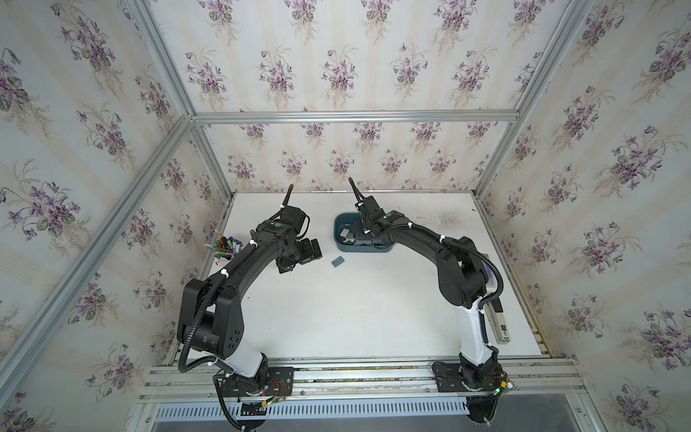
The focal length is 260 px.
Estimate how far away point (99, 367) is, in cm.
61.0
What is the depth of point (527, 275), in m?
0.979
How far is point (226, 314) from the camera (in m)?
0.430
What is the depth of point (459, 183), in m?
1.243
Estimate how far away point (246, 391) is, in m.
0.671
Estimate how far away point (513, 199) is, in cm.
103.9
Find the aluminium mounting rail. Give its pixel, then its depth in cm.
(366, 379), 75.4 cm
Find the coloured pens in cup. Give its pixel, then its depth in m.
(222, 248), 0.887 m
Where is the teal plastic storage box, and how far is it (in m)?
(344, 241), 1.028 m
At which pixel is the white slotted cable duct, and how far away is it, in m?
(170, 412), 0.694 m
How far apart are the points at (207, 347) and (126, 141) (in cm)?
60.5
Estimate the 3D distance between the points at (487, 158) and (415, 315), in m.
0.737
